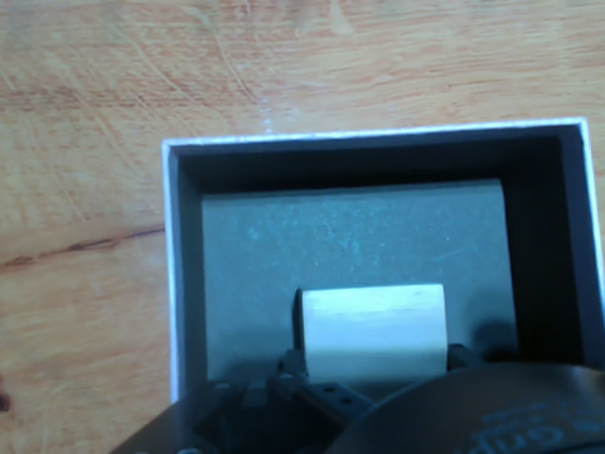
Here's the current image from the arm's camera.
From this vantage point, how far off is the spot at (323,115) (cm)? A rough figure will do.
28 cm
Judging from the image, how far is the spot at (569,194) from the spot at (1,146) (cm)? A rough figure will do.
25 cm
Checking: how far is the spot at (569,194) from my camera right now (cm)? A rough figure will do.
21 cm
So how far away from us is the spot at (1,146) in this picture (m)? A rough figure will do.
0.27 m
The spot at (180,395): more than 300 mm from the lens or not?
No
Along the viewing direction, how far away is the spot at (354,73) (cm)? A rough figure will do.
28 cm
